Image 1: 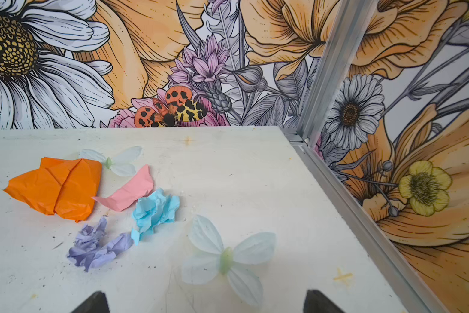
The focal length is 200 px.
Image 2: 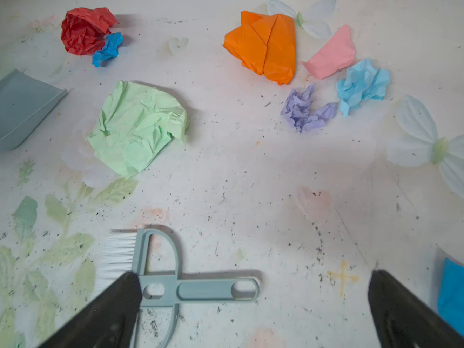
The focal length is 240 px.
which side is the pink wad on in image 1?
left
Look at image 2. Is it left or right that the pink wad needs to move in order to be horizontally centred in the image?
left
